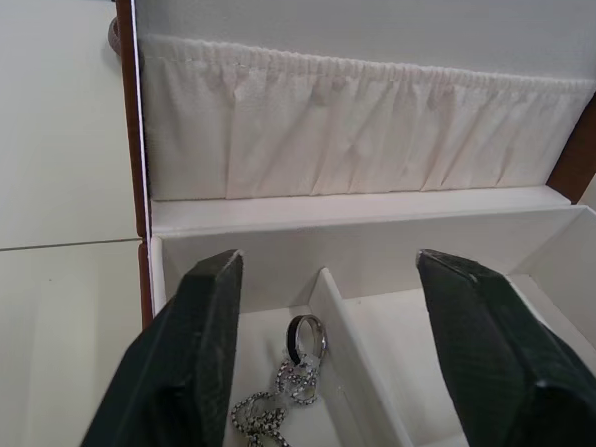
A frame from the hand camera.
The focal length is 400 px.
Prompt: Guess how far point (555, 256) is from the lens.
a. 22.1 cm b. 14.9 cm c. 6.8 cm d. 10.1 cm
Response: a

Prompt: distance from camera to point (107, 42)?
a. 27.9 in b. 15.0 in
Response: b

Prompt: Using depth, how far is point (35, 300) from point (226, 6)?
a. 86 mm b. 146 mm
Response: b

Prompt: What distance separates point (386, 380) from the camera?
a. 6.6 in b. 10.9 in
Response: a

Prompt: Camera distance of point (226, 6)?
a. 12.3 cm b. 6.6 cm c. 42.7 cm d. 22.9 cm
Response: a

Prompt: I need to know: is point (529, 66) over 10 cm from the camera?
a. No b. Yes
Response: b

